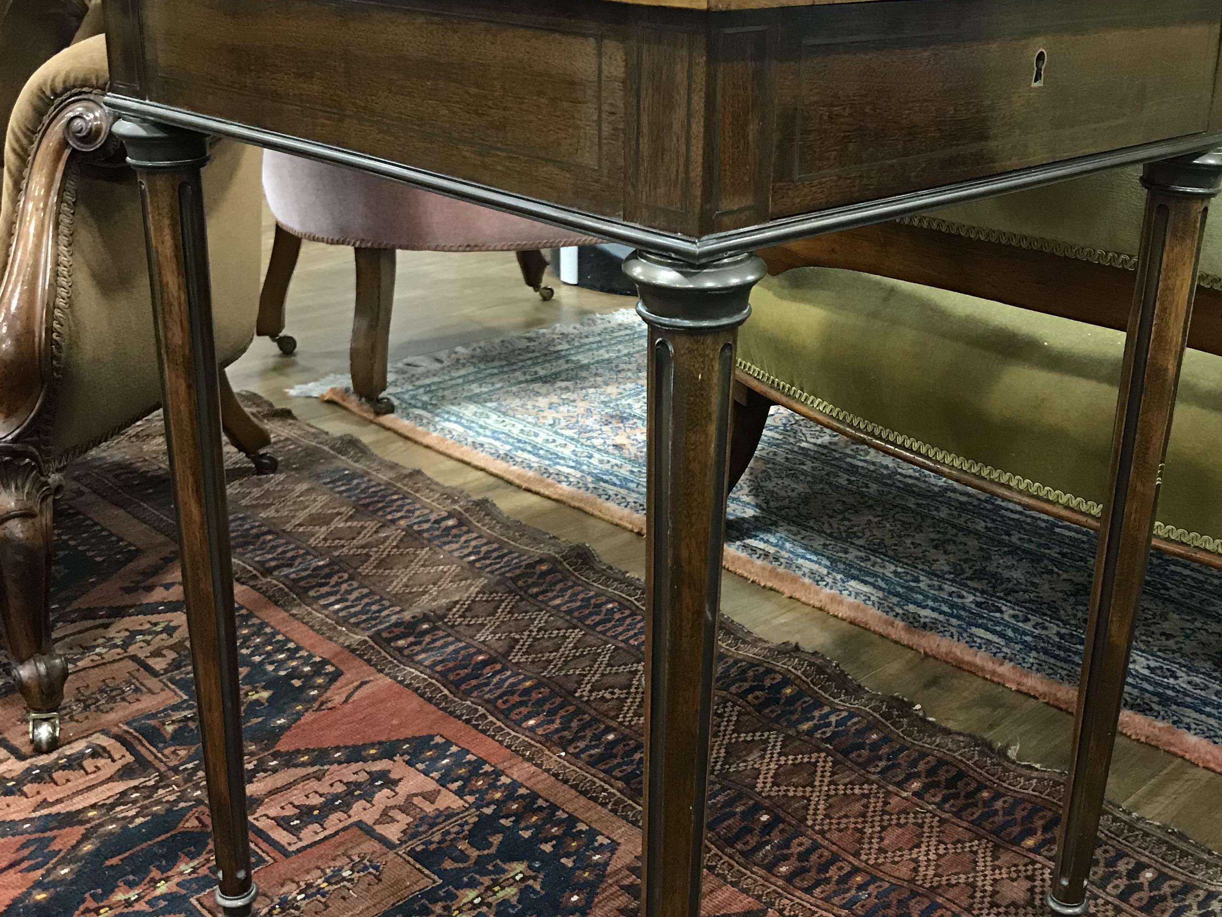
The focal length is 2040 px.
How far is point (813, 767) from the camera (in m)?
2.077
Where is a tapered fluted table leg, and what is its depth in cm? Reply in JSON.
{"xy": [677, 707], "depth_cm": 125.8}
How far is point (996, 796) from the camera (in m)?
2.029
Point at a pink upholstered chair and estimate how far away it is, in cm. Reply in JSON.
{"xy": [379, 247], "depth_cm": 319.1}
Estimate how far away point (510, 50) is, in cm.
119.3
